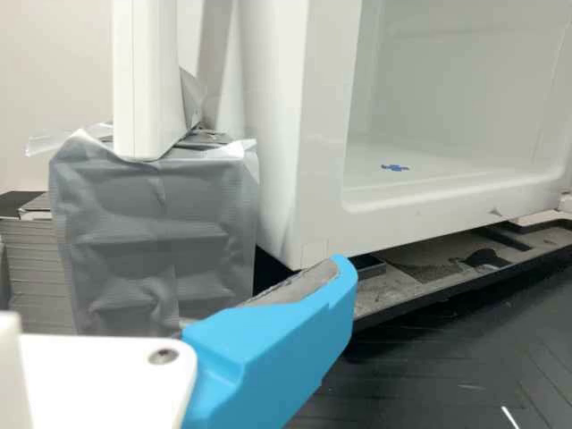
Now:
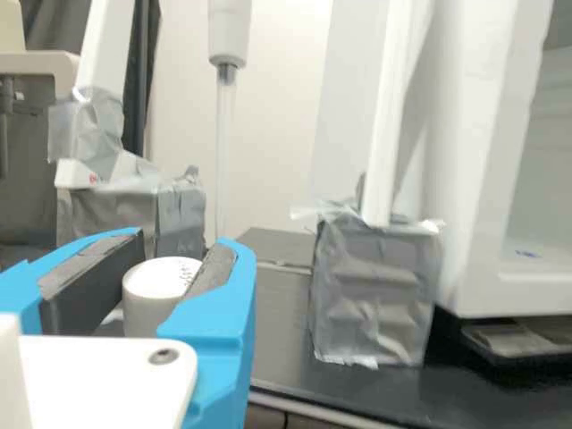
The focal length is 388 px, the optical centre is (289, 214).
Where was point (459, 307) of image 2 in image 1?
[295, 258]
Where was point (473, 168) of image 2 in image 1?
[290, 49]
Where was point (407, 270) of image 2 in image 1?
[207, 221]
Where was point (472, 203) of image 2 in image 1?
[294, 106]
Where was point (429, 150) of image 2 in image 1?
[242, 31]
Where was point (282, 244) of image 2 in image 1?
hidden
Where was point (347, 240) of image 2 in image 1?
[95, 188]
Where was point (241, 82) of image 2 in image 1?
out of view
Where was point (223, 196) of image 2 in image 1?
out of view
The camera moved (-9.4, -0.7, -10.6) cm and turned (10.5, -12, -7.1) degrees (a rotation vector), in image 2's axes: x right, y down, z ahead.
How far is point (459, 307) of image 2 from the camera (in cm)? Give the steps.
Match in image 1: (295, 258)
Lens distortion: small
Without the rotation = (295, 258) rotated by (-10.5, 12, 7.1) degrees = (369, 340)
Shift in x = 369 - 459 = -90 px
Pixels from centre = 369 - 289 = 80 px
Depth = (focal length × move right - pixels from centre × move ahead) / shift = (388 × (-9.4) - 80 × (-10.6)) / (-90) = (-3647.2 - (-848)) / (-90) = -2799.2 / (-90) = 31.1 cm
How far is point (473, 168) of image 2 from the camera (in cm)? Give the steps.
Match in image 1: (290, 49)
Lens distortion: small
Without the rotation = (290, 49) rotated by (-10.5, 12, 7.1) degrees = (386, 131)
Shift in x = 386 - 473 = -87 px
Pixels from centre = 386 - 289 = 97 px
Depth = (focal length × move right - pixels from centre × move ahead) / shift = (388 × (-9.4) - 97 × (-10.6)) / (-87) = (-3647.2 - (-1028.2)) / (-87) = -2619 / (-87) = 30.1 cm
